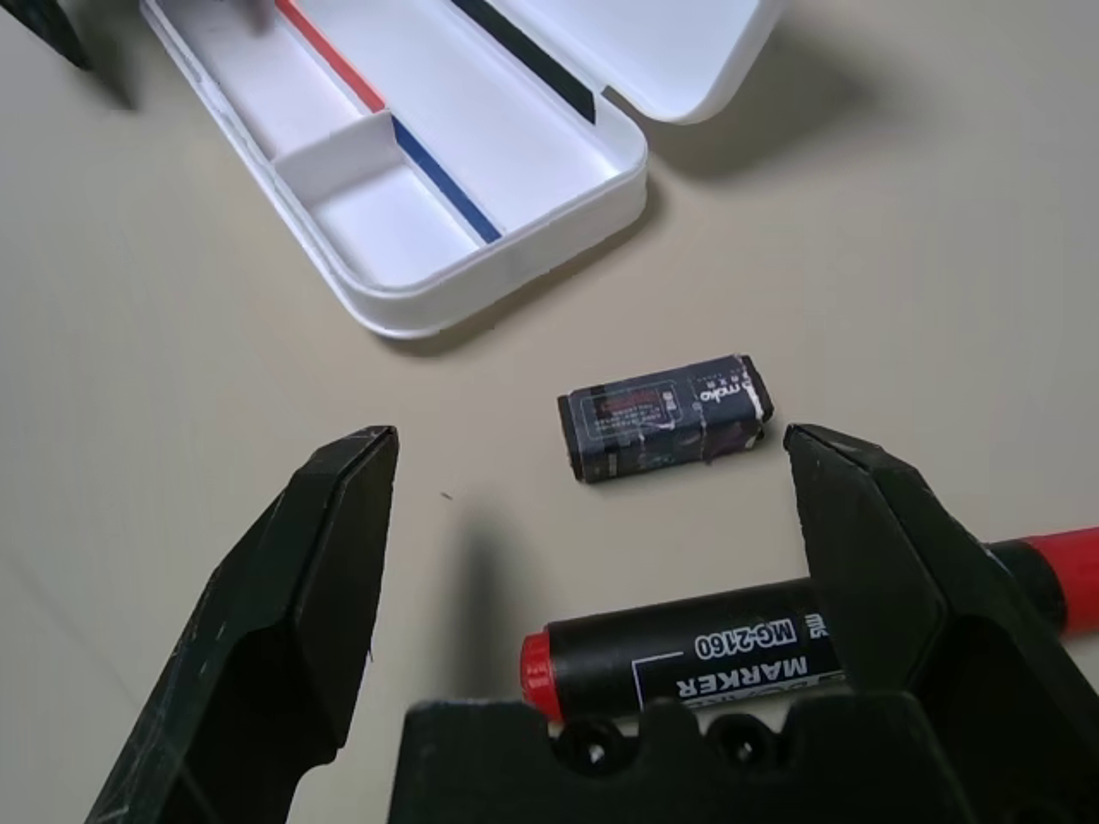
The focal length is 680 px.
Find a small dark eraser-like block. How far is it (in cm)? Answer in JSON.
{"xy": [665, 414], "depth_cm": 13.7}
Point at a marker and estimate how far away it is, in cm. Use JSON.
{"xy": [722, 649], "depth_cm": 11.4}
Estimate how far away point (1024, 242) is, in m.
0.164
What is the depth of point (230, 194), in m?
0.200
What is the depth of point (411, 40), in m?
0.221
